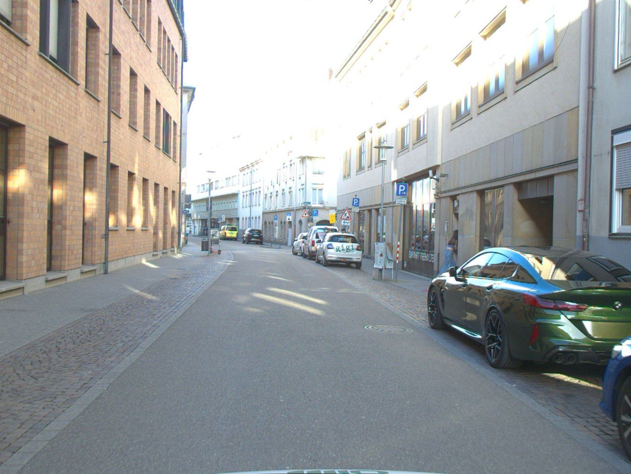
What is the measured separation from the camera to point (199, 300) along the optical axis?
13171 mm

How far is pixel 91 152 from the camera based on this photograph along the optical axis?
61.2 ft

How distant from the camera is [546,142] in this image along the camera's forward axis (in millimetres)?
13918

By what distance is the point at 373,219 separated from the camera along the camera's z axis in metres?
35.9

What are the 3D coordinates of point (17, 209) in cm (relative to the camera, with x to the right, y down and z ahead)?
(-638, -56, 1349)

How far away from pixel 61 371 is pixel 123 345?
1504 millimetres

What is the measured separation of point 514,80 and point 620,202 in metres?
6.00

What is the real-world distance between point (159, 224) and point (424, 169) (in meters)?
13.4

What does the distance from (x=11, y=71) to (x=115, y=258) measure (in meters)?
10.2

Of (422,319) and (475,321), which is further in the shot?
(422,319)

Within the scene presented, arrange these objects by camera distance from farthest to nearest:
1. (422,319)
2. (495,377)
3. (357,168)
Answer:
(357,168)
(422,319)
(495,377)

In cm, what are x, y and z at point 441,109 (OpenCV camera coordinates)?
(457, -443, 2324)

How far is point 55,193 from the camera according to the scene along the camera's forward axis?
16.4 metres

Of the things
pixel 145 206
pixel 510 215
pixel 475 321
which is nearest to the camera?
pixel 475 321

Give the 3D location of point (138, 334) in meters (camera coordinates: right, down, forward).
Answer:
(-2.56, 1.34, 9.16)

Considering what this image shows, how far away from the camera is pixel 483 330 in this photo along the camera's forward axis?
957 centimetres

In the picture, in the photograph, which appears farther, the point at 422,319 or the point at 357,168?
the point at 357,168

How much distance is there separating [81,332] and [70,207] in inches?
321

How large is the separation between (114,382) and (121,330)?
3.04 m

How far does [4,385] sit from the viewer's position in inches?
247

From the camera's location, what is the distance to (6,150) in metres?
13.4

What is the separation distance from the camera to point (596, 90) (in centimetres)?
1165

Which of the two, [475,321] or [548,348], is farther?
[475,321]
